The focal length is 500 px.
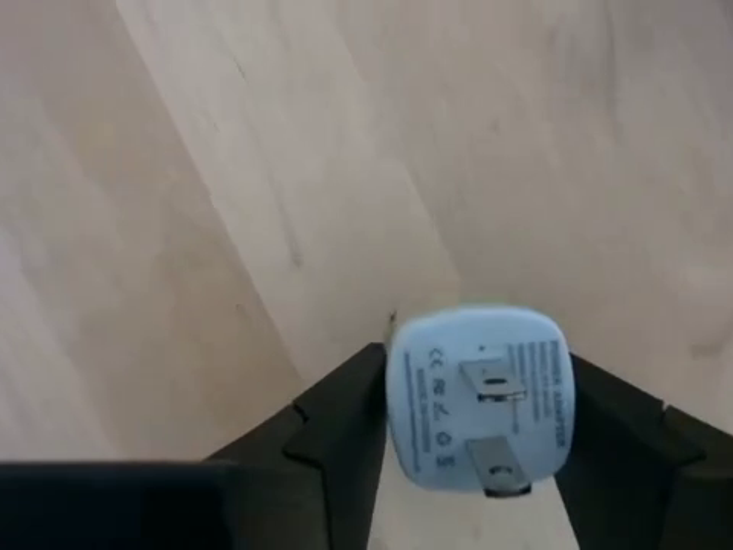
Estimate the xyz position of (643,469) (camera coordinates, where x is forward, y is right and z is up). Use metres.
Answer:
(0.060, 0.036, -0.025)

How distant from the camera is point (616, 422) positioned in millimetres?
67

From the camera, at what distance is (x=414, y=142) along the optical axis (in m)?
0.123

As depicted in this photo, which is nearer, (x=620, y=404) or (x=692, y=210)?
(x=620, y=404)

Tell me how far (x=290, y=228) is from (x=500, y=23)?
73mm

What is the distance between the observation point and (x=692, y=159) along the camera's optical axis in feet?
0.396

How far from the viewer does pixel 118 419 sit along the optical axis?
0.126m

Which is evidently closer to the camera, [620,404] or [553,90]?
[620,404]

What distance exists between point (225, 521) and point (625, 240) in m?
0.118

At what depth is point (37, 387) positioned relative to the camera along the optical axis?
12.7 centimetres

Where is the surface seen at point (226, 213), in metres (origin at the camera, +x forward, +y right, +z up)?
(0.124, -0.034, 0.015)

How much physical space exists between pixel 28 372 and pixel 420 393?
0.103m

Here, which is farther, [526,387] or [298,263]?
[298,263]

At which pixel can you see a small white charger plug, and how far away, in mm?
(474,401), 77 mm

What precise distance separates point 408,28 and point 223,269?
75 millimetres

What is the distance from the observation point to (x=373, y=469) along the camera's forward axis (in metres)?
0.088

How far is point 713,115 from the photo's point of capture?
12.0 centimetres

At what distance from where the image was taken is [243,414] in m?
0.126
